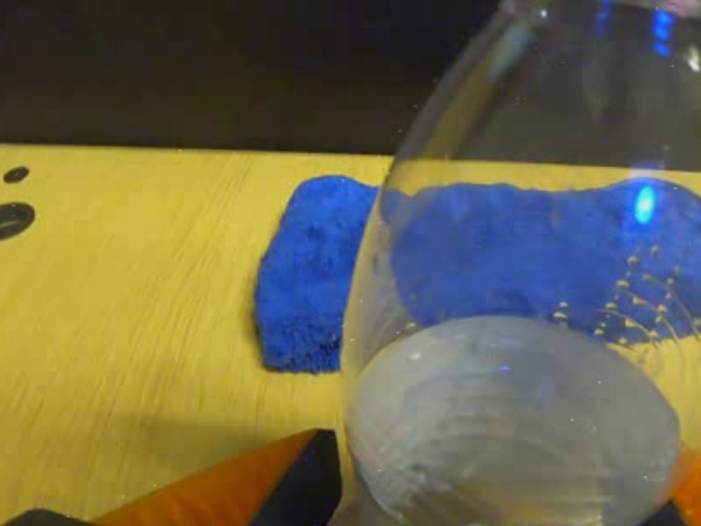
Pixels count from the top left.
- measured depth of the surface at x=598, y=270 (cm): 6
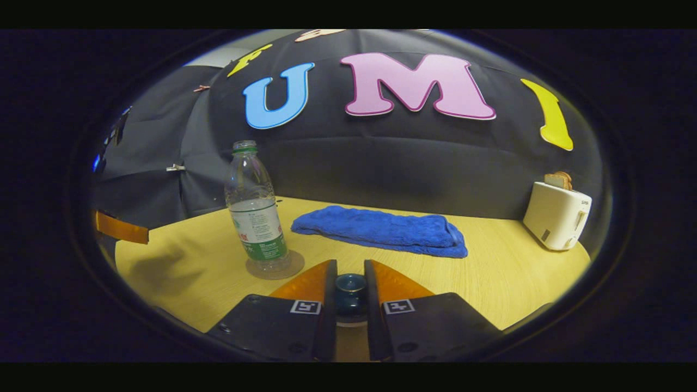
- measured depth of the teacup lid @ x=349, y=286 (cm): 10
